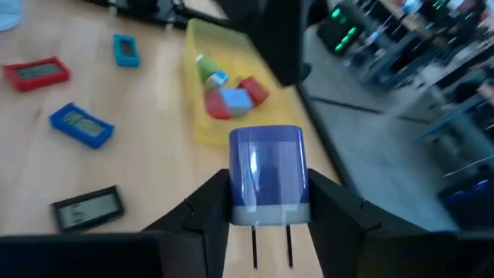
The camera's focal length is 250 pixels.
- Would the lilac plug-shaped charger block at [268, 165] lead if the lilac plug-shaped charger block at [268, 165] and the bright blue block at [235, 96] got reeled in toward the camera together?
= yes
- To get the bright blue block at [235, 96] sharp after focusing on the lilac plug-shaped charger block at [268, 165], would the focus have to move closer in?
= no
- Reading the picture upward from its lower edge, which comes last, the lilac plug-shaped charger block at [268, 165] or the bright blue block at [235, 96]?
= the bright blue block
